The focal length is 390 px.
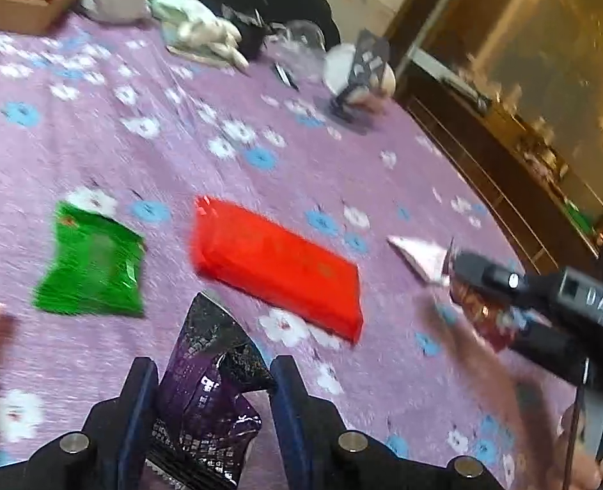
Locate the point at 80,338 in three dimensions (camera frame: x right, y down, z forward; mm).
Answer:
(-84, 36, 132)

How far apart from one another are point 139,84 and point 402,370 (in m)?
0.288

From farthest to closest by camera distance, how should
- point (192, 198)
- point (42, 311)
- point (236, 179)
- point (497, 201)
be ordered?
point (497, 201) → point (236, 179) → point (192, 198) → point (42, 311)

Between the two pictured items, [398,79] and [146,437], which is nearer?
[146,437]

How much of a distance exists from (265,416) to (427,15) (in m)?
1.817

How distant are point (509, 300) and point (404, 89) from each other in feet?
4.762

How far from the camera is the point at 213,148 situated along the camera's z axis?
0.273m

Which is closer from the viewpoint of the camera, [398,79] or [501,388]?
[501,388]

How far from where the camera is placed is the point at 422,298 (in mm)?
298

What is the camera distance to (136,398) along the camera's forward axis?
87mm

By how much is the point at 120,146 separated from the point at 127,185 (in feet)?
0.123

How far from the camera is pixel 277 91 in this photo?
456mm

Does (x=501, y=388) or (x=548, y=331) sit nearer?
(x=548, y=331)

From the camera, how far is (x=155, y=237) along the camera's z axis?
19.1 centimetres

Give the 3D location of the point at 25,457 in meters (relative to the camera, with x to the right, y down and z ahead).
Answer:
(-0.085, 0.069, 0.090)

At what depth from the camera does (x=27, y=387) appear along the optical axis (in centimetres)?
10.6

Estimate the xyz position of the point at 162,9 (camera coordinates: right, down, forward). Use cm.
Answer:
(-17.2, -32.9, 44.9)

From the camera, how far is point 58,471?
56 mm

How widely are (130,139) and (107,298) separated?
0.444ft

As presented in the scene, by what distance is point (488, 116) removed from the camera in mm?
1319

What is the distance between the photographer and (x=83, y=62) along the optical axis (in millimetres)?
273

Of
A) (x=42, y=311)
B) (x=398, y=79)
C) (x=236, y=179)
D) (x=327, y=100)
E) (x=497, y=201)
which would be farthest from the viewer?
(x=398, y=79)

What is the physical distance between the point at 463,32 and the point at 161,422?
1732mm
